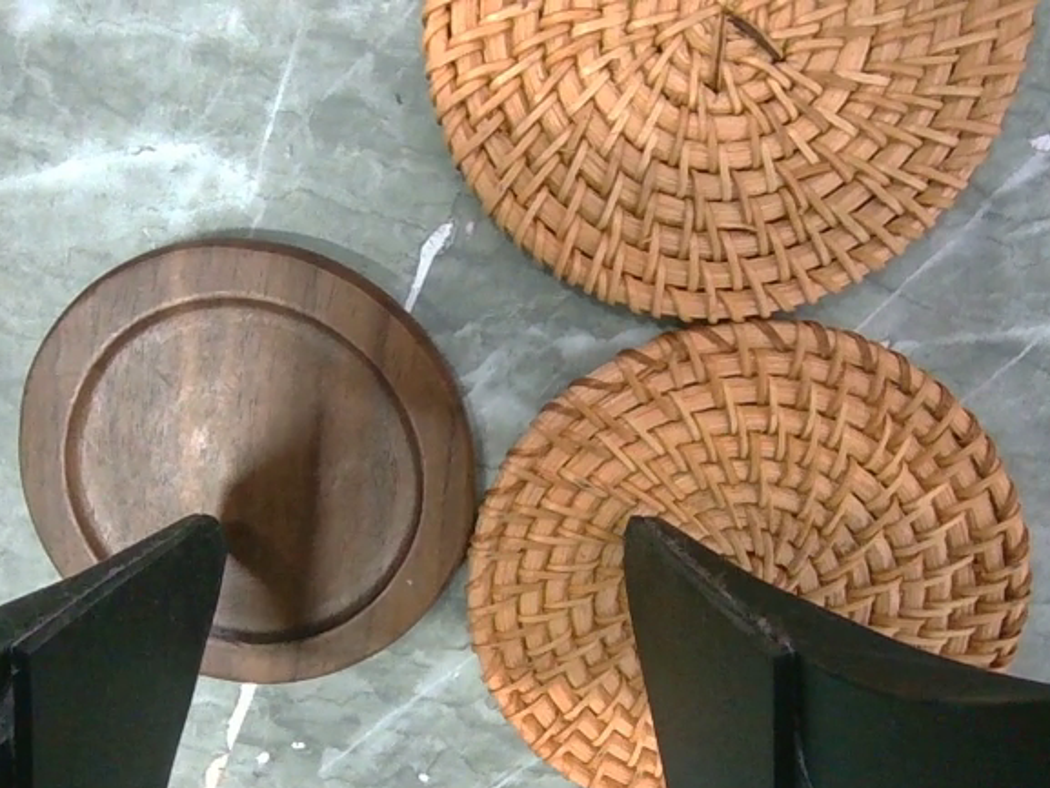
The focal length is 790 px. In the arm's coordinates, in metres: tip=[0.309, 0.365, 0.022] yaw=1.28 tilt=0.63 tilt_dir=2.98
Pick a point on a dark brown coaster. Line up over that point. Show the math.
Dark brown coaster: pixel (248, 457)
Where the gripper would land: (423, 524)
Gap right in the picture ≈ -0.033 m
Gap up in the picture ≈ 0.013 m
Picture right, in the arm's axes = (cos(yaw), sin(yaw)) = (cos(1.28), sin(1.28)) = (0.287, 0.958)
Picture up, in the arm's axes = (-sin(yaw), cos(yaw)) = (-0.958, 0.287)
Move = gap right × picture right + gap up × picture up = -0.033 × (0.287, 0.958) + 0.013 × (-0.958, 0.287) = (-0.022, -0.028) m
New position = tip + move = (0.309, 0.365) + (-0.022, -0.028) = (0.287, 0.337) m
Length of the move = √((-0.022)² + (-0.028)²) = 0.036 m
Lined up before moving (within 0.02 m)? 0.036 ≥ 0.02, so no
